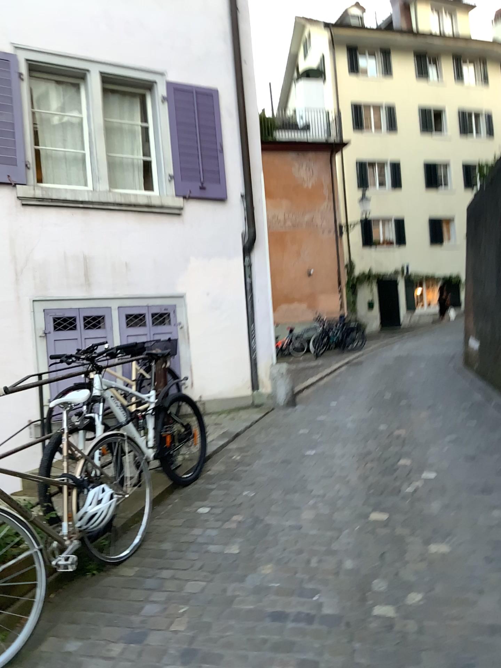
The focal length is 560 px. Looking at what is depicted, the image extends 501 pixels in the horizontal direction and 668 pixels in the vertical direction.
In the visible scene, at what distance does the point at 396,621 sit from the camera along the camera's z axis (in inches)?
90.3

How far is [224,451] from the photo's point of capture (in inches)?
193

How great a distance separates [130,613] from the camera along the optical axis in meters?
2.45

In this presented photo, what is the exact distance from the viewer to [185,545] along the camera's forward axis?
3117 millimetres

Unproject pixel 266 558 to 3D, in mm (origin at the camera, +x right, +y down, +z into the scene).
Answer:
(88, 1212, 2912)

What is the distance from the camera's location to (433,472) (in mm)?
4055

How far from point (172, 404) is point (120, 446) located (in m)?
0.97

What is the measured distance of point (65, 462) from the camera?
2.97 m

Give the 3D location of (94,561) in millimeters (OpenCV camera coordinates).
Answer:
(-801, 1208, 2869)

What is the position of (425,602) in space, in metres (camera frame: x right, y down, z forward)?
(0.76, 1.20, 2.42)

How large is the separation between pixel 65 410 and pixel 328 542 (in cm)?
160

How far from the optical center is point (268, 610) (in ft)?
7.97

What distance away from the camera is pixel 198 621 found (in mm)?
2373

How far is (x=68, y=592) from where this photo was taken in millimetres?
2627
